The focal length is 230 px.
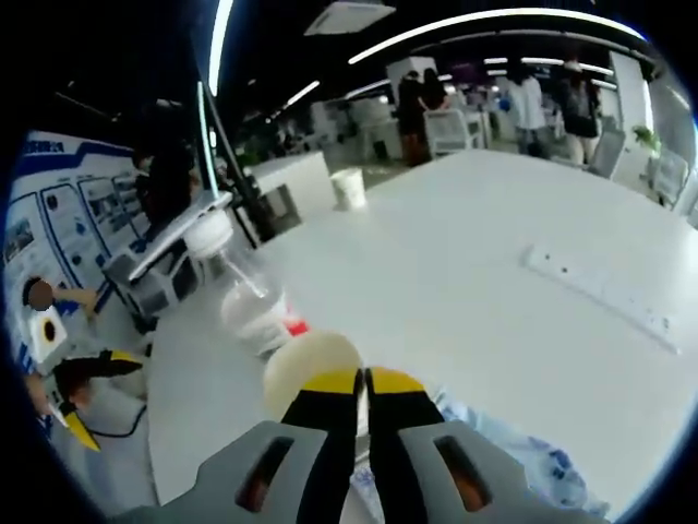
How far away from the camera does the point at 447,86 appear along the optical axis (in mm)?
2311

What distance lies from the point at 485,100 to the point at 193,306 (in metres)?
3.47

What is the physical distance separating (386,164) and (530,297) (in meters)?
3.88

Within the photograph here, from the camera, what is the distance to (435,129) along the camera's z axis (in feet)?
7.15

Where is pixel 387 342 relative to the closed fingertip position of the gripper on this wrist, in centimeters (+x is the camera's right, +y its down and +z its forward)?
(1.7, 2.2, 9.7)

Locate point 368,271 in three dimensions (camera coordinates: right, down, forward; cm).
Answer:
(1.2, 0.7, 32.7)

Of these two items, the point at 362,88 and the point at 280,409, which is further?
the point at 362,88

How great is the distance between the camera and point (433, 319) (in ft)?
0.76

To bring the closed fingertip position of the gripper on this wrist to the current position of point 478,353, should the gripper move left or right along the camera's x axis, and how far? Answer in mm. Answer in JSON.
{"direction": "right", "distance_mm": 99}

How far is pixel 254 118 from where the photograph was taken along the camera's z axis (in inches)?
133.59

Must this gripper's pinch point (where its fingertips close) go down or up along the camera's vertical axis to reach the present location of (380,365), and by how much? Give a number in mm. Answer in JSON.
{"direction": "down", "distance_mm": 39}

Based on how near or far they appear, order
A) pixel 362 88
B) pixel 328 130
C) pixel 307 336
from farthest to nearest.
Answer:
pixel 328 130
pixel 362 88
pixel 307 336

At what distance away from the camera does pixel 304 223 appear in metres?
0.54

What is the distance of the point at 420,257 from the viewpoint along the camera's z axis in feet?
1.05

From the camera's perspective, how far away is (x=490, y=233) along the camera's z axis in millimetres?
319

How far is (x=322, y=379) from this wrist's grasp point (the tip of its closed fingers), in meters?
0.04

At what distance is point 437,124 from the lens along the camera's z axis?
6.963 ft

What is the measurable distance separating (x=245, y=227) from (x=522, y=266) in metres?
1.55

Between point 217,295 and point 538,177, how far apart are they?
811 millimetres

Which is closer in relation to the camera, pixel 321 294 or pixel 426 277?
pixel 426 277

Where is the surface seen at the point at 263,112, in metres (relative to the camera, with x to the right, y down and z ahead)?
(-1.856, -2.954, 3.437)

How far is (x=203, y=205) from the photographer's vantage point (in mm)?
365

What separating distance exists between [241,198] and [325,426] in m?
0.58

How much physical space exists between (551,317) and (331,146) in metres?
4.83

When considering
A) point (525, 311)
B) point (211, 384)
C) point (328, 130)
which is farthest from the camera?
point (328, 130)

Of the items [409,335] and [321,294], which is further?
[321,294]

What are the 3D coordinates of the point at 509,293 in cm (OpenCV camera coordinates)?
(17.2, 3.0, 22.3)
